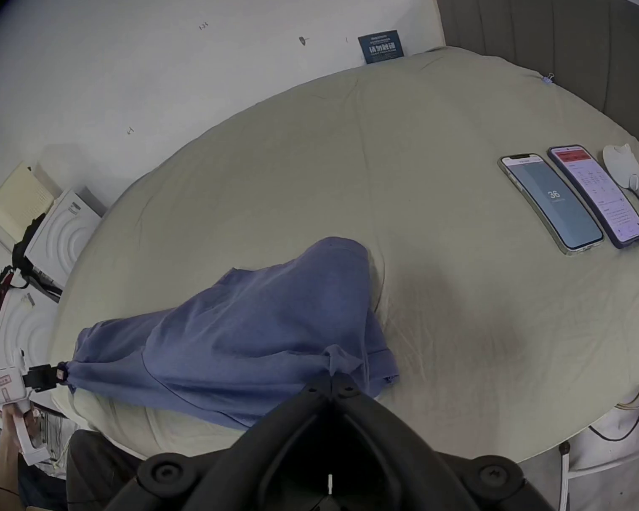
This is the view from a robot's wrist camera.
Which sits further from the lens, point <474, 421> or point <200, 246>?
Point <200, 246>

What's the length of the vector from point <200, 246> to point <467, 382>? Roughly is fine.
Approx. 363 millimeters

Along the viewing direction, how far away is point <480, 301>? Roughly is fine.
Approx. 154 millimeters

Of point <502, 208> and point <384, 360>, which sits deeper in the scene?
Point <502, 208>

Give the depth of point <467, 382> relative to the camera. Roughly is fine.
Approx. 126 millimeters

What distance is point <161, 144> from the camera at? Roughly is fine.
Approx. 1014 millimeters

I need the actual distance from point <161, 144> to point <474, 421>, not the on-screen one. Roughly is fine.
Approx. 1484 millimeters

